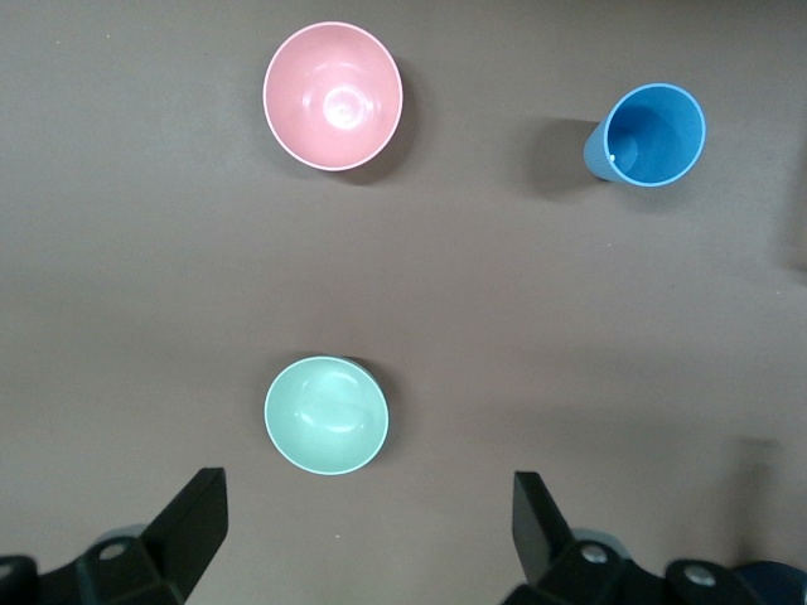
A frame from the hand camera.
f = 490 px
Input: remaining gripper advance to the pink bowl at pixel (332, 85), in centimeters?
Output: Roughly 37.1 cm.
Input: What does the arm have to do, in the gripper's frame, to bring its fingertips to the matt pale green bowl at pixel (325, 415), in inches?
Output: It's 3.2 in left, 4.6 in down and 15.7 in forward in the gripper's frame.
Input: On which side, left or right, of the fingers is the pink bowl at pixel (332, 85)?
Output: Hmm, left.
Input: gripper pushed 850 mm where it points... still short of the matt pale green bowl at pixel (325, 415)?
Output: No
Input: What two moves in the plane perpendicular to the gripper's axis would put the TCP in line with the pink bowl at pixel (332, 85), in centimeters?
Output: The in-plane displacement from the gripper axis to the pink bowl at pixel (332, 85) amounts to 6.3 cm left and 24.6 cm up.
